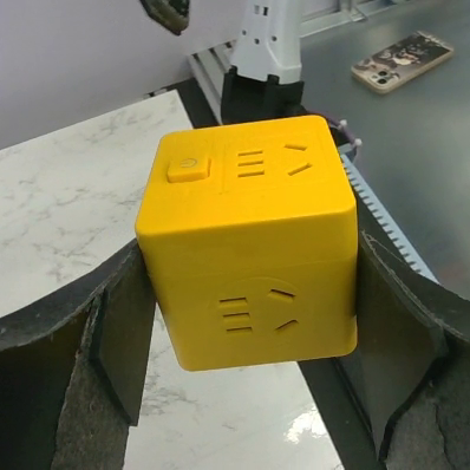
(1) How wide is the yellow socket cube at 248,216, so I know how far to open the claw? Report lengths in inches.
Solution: 2 inches
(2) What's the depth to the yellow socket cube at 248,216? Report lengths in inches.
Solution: 5 inches
